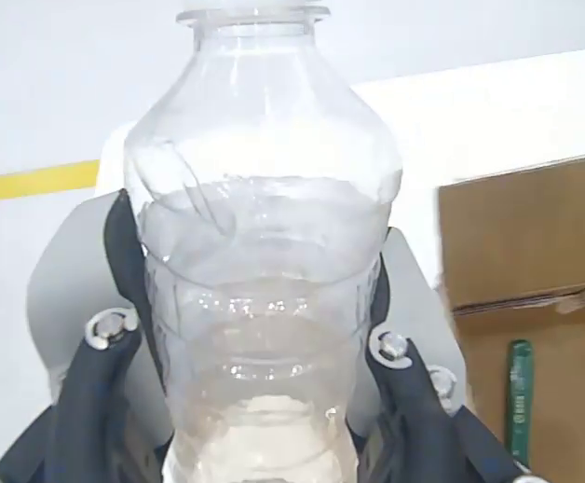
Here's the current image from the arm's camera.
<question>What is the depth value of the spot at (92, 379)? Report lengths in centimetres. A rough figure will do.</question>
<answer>Approx. 8 centimetres</answer>
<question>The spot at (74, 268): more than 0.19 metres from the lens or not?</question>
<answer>No</answer>
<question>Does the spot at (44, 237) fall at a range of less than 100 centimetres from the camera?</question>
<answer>No</answer>
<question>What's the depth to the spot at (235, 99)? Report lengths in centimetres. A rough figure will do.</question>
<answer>Approx. 9 centimetres</answer>
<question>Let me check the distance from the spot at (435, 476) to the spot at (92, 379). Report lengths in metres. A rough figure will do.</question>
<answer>Approx. 0.06 metres</answer>
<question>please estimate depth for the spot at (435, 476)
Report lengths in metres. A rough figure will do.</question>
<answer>Approx. 0.07 metres</answer>
